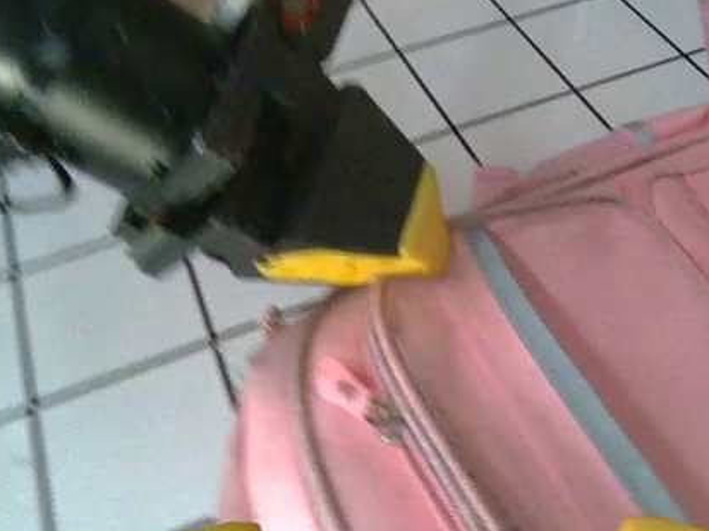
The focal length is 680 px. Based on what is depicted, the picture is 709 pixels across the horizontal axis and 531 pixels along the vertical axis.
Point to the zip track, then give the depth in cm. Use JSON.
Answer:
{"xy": [457, 504], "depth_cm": 19.8}

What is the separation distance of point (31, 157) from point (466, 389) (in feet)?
0.472

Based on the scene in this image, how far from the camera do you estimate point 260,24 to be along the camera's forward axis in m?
0.178

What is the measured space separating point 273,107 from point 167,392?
9.16 inches

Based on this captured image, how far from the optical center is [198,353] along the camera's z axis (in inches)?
15.31

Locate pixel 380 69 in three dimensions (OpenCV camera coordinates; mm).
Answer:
(21, -150, 532)

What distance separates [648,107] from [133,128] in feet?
1.359

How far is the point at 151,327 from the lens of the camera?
0.403 m

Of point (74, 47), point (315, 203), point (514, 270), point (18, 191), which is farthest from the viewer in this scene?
point (18, 191)

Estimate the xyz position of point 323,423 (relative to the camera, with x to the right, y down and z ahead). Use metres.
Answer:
(-0.010, 0.053, 0.228)

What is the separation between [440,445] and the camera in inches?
8.05

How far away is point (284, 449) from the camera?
9.23 inches

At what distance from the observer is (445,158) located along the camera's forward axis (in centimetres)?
46.6

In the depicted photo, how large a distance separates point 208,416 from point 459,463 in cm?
19.5

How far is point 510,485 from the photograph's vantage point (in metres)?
0.202

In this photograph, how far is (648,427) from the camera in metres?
0.239

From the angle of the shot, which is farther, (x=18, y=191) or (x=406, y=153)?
(x=18, y=191)

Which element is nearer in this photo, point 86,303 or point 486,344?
point 486,344
